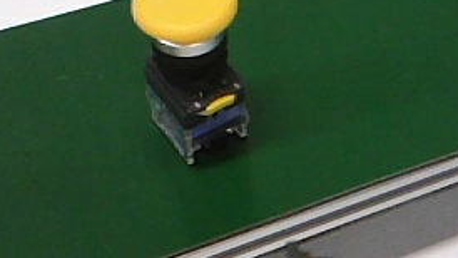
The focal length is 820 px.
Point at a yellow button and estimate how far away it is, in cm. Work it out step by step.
Location: (188, 4)
Edge pixels: (132, 5), (236, 5)
Size in pixels = 236 − 132 = 104 px
Real size ≈ 3.6 cm
Depth = focal length × real size / size in pixels = 820 × 3.6 / 104 = 28.4 cm
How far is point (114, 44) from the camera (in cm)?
38.3
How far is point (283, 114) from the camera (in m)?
0.356
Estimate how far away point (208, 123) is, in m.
0.317
